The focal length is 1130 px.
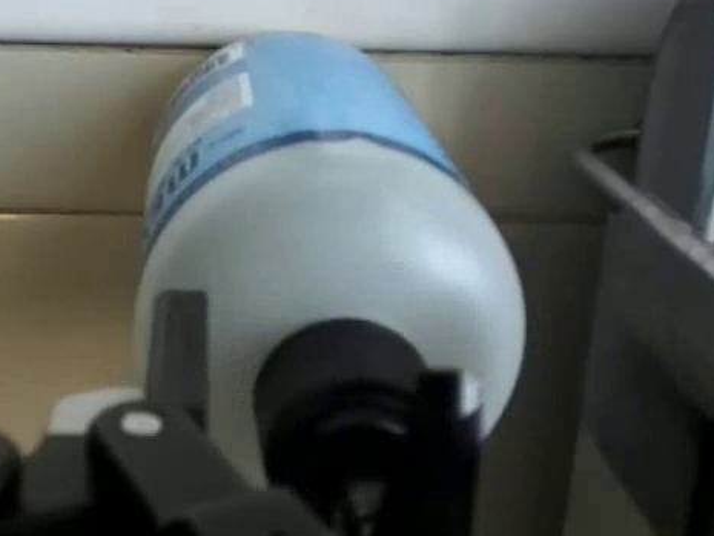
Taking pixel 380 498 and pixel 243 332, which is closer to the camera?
pixel 380 498

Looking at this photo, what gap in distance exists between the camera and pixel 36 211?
0.292m

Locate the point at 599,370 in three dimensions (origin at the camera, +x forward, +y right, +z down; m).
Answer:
(0.171, 0.035, 0.015)

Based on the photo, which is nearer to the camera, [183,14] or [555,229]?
[183,14]

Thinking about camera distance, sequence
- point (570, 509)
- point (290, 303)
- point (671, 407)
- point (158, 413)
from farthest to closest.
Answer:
point (570, 509) > point (290, 303) > point (671, 407) > point (158, 413)

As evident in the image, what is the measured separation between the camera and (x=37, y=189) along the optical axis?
0.947ft

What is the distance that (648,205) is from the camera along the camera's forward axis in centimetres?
24.3

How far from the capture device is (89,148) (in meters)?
0.287

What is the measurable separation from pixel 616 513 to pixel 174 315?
7.84 inches

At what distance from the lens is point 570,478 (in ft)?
1.134

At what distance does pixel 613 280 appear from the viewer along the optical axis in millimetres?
259

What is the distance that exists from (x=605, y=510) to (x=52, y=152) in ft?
0.587

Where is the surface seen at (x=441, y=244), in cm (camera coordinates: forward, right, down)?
(18.5, 1.3, -0.4)

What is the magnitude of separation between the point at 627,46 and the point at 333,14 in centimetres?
7.5

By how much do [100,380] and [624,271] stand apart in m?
0.145

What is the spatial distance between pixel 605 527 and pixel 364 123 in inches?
6.65

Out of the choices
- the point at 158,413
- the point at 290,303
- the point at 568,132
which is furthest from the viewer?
the point at 568,132

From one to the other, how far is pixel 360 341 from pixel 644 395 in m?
0.040

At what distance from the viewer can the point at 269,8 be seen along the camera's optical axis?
27.9 cm

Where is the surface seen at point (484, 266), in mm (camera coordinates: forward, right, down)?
(189, 20, 0)

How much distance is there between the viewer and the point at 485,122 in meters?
0.301

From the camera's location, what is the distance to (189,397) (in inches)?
5.20

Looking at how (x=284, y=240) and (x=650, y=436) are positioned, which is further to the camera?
(x=284, y=240)
